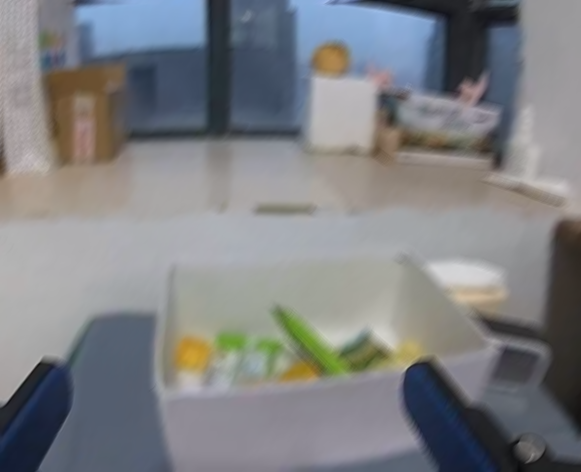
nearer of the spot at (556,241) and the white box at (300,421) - The white box at (300,421).
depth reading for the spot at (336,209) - 59.4 cm.
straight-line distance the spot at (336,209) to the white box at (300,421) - 36.3 cm.
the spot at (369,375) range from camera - 27.8 cm.
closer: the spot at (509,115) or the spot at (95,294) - The spot at (95,294).
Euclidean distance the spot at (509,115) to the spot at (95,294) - 102.4 cm.
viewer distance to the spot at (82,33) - 88.4 cm.
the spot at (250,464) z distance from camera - 29.8 cm.
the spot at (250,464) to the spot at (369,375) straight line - 12.8 cm.
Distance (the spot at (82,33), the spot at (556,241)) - 125.1 cm.
